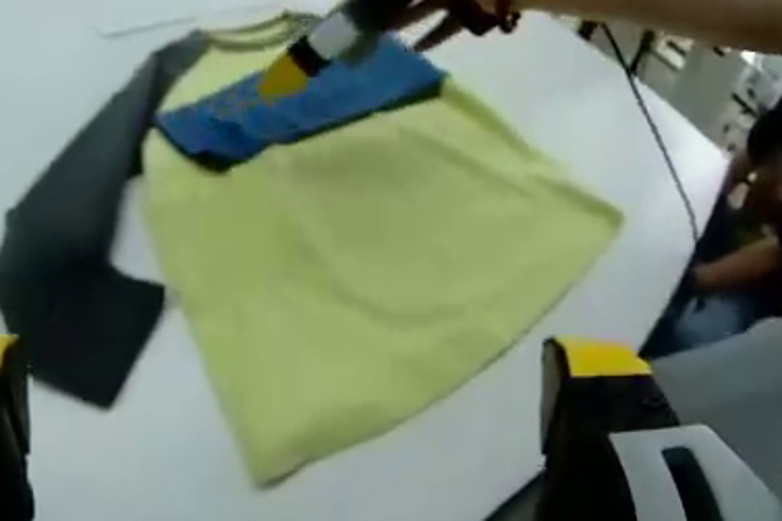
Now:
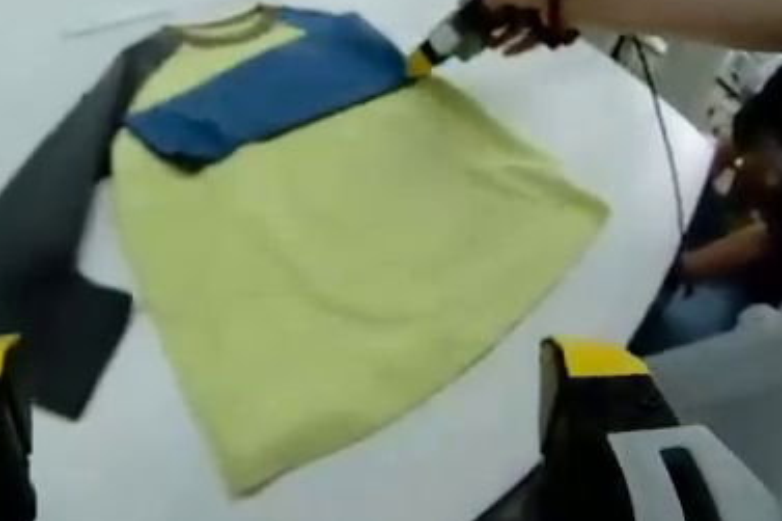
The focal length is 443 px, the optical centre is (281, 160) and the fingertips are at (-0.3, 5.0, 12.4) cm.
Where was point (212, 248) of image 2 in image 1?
[240, 245]
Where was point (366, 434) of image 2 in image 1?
[388, 428]
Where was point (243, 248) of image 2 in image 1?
[270, 245]
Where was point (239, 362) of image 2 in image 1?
[267, 355]
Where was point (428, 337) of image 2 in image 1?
[448, 335]
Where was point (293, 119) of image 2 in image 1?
[318, 123]
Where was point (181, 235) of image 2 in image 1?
[211, 232]
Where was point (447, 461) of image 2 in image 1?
[463, 457]
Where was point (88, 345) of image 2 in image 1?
[120, 336]
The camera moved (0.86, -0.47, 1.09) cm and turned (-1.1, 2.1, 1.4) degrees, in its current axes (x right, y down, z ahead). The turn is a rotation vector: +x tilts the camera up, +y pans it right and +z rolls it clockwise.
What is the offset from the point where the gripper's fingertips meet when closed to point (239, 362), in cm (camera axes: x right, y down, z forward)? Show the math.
Same point in image 1: (267, 355)
Lens distortion: too large to triangulate
Estimated depth ≈ 22.4 cm
Right of the camera ≈ -2.3 cm
Down from the camera ≈ 11.0 cm
From the fingertips = (right, down, depth) - fingertips = (-2.3, 11.0, 22.4) - (-0.3, 5.0, 12.4) = (-2.0, 6.0, 10.0) cm
Would closing now pinch that exact spot? no
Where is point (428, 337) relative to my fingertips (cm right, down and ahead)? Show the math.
Same point in image 1: (448, 335)
Lens distortion: too large to triangulate
Estimated depth ≈ 24.0 cm
Right of the camera ≈ 8.8 cm
Down from the camera ≈ 10.6 cm
From the fingertips = (right, down, depth) - fingertips = (8.8, 10.6, 24.0) - (-0.3, 5.0, 12.4) = (9.1, 5.6, 11.6) cm
Would closing now pinch that exact spot? no
